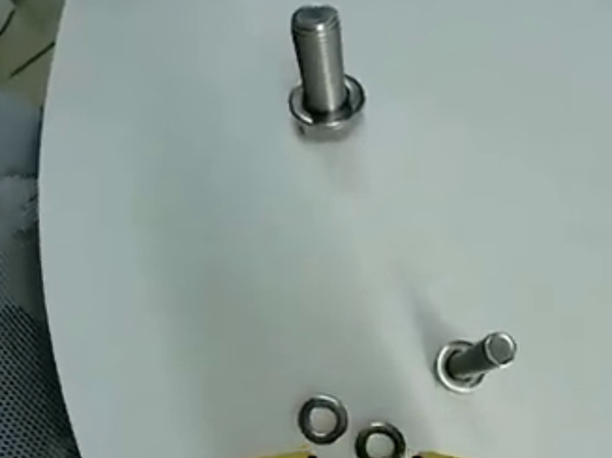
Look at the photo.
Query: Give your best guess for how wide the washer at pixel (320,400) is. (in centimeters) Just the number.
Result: 2
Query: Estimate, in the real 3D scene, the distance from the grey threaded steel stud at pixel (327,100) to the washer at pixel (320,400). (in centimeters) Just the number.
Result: 13
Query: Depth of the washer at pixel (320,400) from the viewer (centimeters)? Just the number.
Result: 16
